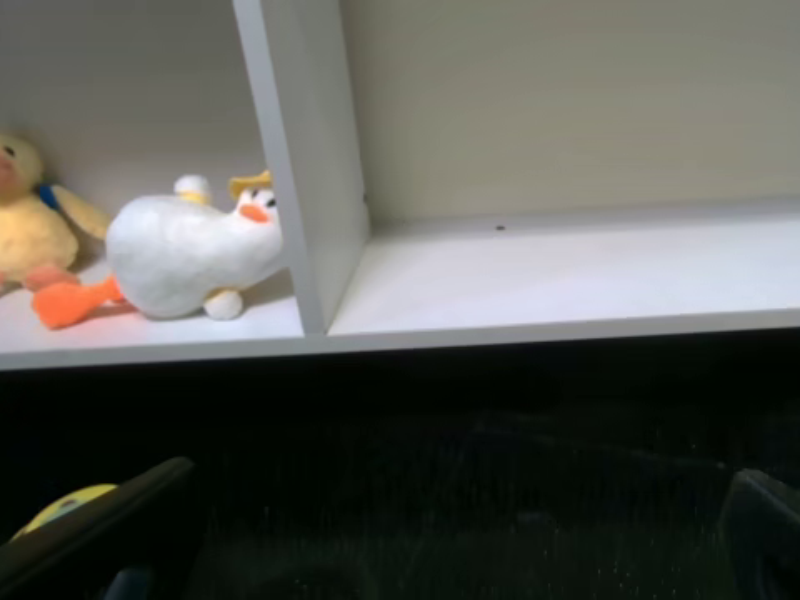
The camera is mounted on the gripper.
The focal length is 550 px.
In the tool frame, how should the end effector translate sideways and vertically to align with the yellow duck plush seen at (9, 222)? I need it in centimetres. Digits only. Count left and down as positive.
(33.4, 5.9)
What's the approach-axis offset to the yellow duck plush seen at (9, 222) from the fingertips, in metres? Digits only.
0.293
